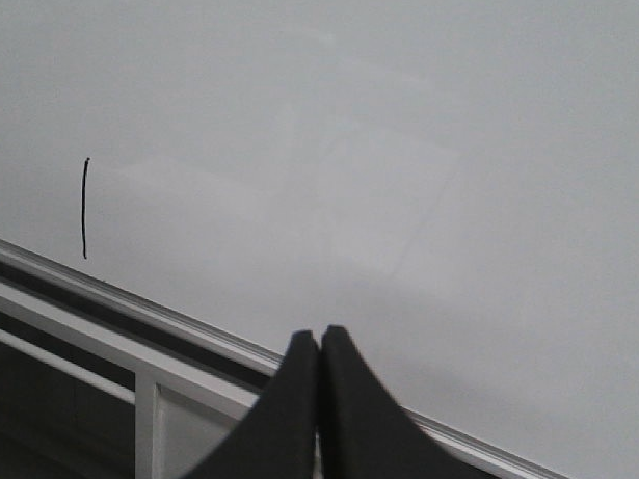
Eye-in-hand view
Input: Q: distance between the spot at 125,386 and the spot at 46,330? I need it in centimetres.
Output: 8.0 centimetres
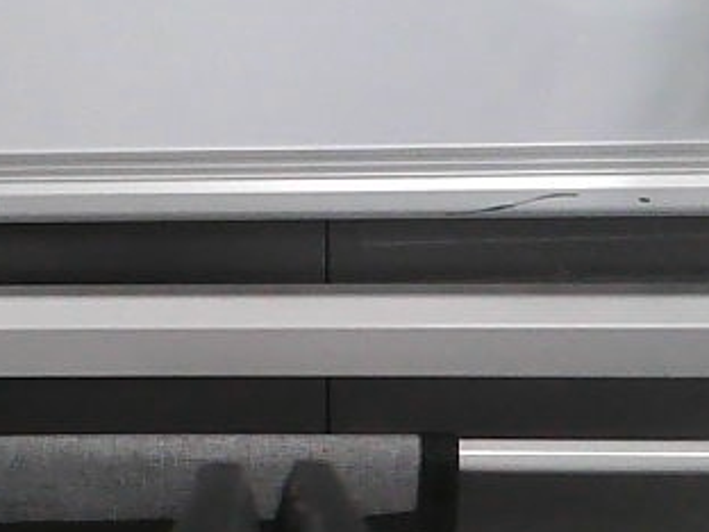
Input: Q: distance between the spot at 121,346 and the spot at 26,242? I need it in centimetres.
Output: 4.0 centimetres
